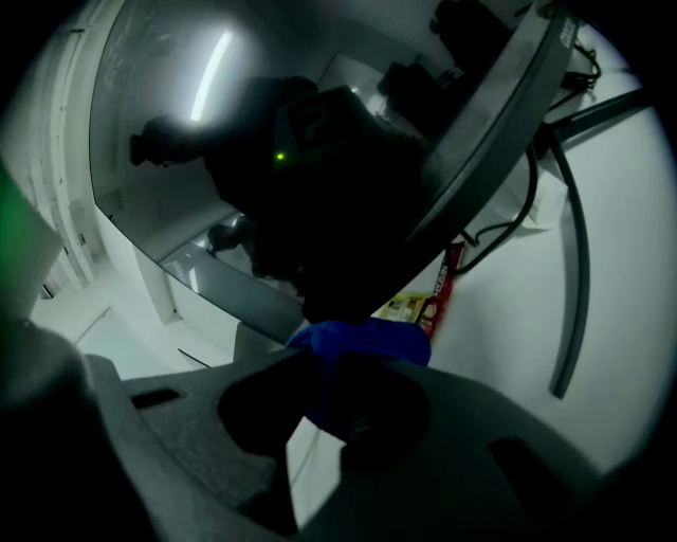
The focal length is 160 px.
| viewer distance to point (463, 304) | 134 mm |
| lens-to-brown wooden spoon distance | no brown wooden spoon in this image |
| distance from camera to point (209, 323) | 933 mm |
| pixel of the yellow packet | (407, 309) |
